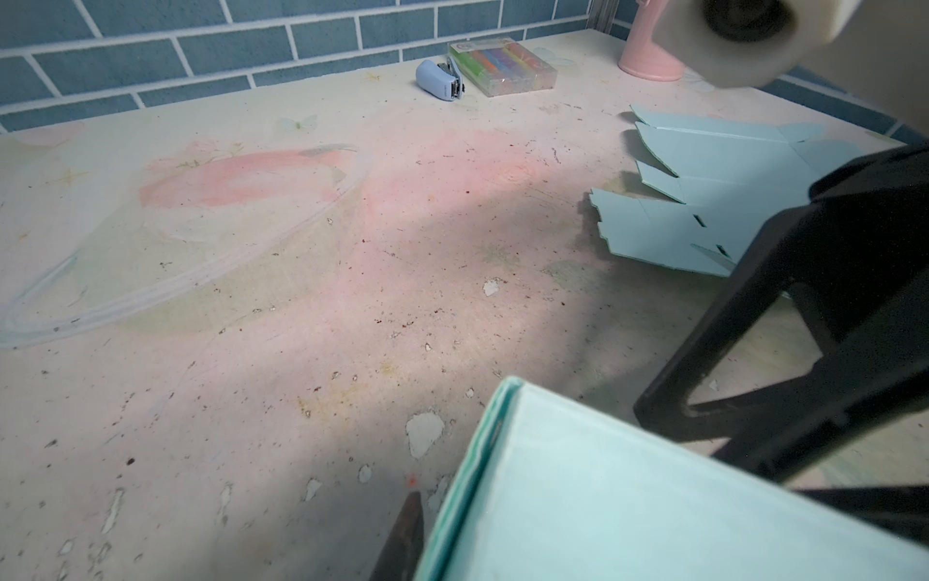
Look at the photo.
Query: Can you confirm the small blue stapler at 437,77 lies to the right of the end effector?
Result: no
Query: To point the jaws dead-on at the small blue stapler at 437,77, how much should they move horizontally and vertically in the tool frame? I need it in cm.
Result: left 1.2 centimetres and up 15.2 centimetres
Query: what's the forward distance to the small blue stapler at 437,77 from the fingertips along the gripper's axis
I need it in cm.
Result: 40.5 centimetres
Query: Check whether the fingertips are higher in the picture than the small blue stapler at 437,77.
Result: no
